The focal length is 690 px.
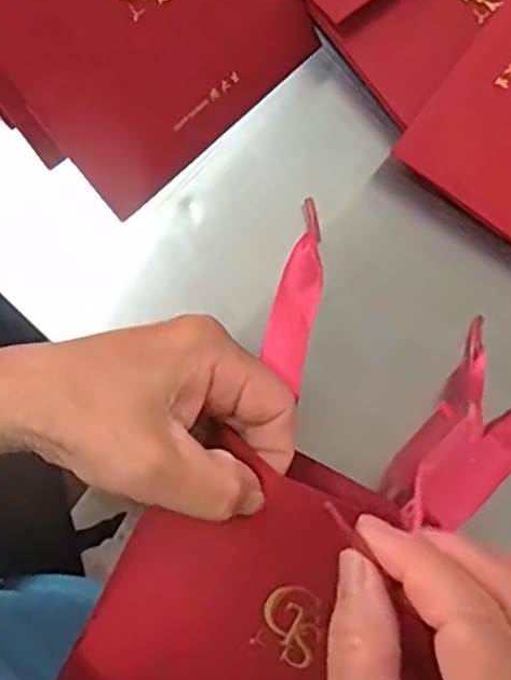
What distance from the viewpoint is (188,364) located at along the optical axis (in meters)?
0.247

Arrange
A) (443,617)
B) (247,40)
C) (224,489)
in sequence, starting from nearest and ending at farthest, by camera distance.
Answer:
(443,617) < (224,489) < (247,40)

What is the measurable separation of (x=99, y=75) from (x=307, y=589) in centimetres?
22.9

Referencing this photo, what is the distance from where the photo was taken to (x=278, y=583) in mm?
277

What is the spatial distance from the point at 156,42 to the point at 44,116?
2.37 inches

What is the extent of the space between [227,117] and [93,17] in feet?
0.276

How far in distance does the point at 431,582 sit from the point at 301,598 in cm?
7.4

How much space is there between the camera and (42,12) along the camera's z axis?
0.862 feet

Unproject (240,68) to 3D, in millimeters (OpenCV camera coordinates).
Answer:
(-7, -132, 322)

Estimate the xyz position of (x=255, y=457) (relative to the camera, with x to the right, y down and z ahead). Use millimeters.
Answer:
(-1, 43, 267)

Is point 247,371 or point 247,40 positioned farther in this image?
point 247,40

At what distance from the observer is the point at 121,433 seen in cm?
23.3

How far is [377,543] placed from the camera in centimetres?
23.5

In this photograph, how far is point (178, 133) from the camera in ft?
1.047

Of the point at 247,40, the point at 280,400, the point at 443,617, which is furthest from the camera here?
the point at 247,40

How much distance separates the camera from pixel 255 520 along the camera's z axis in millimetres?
270

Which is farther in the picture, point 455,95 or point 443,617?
point 455,95

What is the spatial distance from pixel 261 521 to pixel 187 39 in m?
0.208

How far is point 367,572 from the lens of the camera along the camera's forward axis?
9.38 inches

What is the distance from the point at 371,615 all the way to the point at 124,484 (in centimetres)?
8.6

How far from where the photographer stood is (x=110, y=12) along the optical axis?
0.275 metres

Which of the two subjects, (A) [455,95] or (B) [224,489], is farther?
(A) [455,95]

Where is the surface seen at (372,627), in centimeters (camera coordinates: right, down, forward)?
(3.4, 8.7, 23.0)
